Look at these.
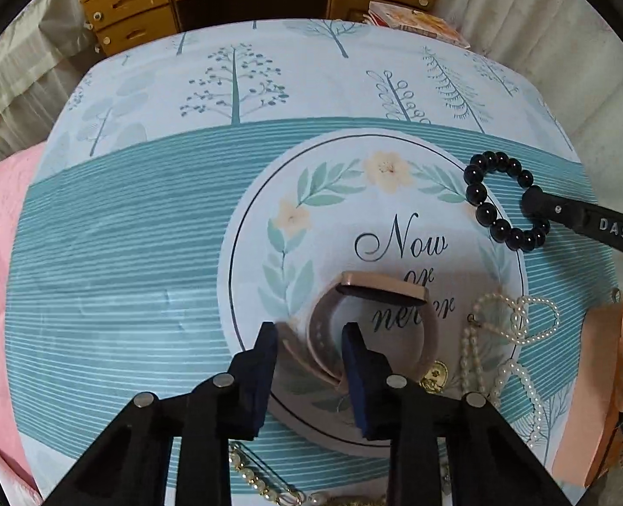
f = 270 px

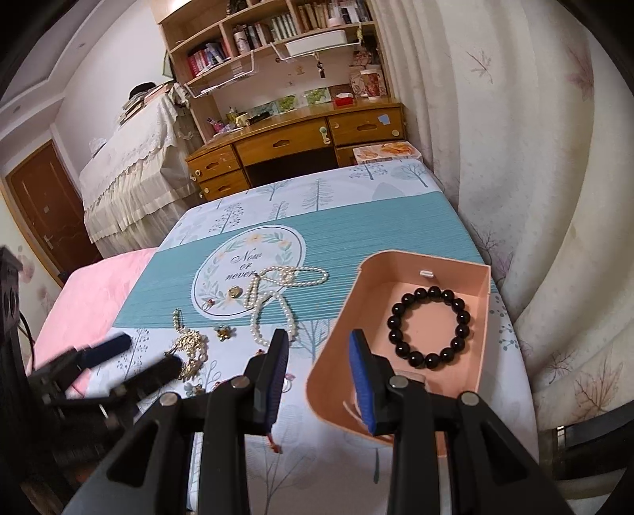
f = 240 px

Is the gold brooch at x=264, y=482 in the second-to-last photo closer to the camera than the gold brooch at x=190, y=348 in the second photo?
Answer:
Yes.
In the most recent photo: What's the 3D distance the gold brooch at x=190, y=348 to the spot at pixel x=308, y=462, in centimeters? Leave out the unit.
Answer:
21.1
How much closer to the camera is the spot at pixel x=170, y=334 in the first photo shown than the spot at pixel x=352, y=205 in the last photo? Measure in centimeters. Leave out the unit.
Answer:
29.2
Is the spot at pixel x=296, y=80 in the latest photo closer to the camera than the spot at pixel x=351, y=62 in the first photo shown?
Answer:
No.
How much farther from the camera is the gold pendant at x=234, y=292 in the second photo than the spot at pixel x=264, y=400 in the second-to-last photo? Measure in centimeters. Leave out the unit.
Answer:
25.4
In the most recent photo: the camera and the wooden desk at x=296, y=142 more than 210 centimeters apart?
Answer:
No.
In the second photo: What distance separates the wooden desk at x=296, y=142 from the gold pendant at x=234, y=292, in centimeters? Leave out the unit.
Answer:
96.2
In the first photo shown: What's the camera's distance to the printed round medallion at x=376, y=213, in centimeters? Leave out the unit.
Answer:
15.0
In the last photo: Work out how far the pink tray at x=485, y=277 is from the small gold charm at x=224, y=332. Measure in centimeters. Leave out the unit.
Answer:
30.4
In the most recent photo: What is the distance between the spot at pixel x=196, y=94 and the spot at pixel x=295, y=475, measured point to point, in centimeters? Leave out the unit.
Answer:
171.0
